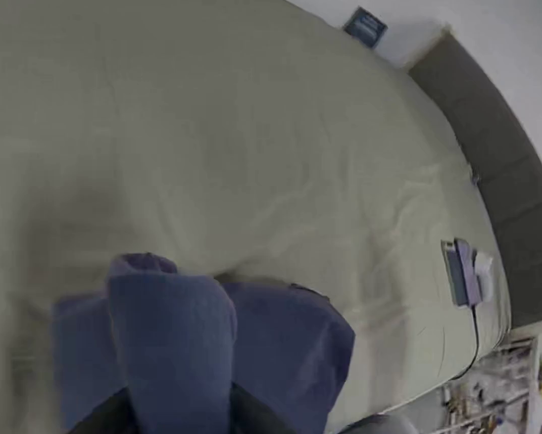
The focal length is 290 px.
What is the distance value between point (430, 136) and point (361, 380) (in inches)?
30.15

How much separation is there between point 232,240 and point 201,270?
0.050 metres

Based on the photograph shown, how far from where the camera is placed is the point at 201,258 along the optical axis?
268mm

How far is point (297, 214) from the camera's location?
1.192ft

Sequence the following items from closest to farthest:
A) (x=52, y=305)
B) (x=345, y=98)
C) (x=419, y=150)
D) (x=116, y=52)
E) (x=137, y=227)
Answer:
1. (x=52, y=305)
2. (x=137, y=227)
3. (x=116, y=52)
4. (x=345, y=98)
5. (x=419, y=150)

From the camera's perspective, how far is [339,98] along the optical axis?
0.586 metres

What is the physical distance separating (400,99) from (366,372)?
810mm

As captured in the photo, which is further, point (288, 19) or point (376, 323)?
point (288, 19)

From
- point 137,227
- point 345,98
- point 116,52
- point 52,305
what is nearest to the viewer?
point 52,305

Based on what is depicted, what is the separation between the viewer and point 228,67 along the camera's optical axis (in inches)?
17.10

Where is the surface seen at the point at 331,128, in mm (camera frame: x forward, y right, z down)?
(504, 113, -157)

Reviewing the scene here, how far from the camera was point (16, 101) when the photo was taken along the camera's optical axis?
0.222 m

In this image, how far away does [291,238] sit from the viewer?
342mm

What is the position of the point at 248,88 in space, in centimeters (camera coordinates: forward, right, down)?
(43.1, -2.6, -20.4)

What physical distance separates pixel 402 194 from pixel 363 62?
534 millimetres

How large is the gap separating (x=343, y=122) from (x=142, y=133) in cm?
39.0

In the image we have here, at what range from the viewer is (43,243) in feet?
0.620

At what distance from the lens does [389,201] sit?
0.511 metres

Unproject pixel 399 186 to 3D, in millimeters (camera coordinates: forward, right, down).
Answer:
(559, 265, -66)

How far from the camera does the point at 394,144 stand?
63.2cm

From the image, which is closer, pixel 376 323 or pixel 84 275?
pixel 84 275

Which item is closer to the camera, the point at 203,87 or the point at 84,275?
the point at 84,275

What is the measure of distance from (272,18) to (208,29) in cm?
28.0
